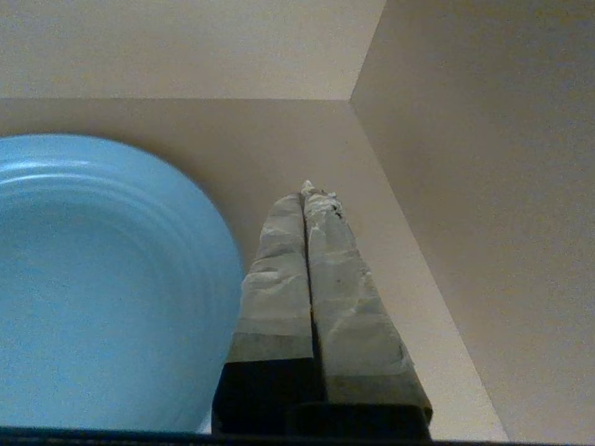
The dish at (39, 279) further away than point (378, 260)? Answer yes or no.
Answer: No.
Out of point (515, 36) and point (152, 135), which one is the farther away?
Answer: Point (152, 135).
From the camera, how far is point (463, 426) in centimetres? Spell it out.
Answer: Nineteen centimetres.
